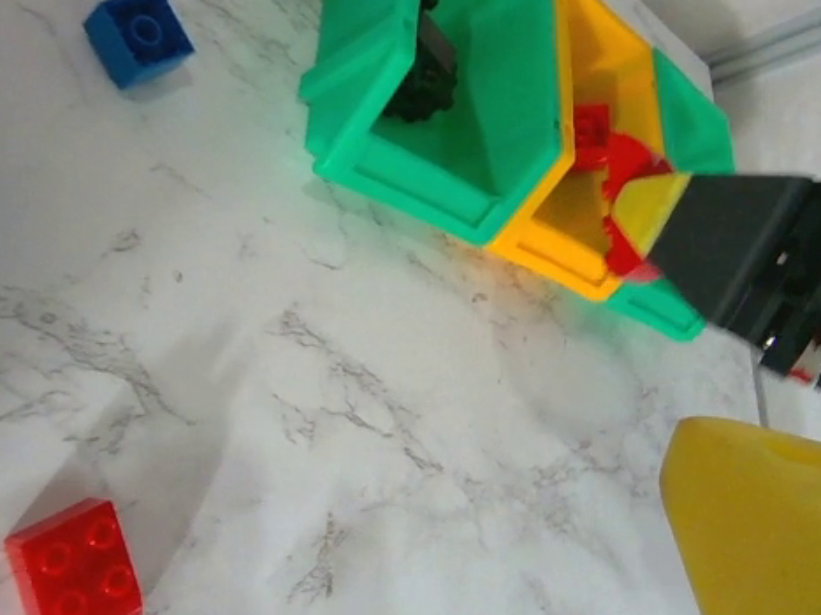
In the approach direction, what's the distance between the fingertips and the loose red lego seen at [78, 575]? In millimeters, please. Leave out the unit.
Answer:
66
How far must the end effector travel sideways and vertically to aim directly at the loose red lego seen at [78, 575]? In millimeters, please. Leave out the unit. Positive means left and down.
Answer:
(76, 129)
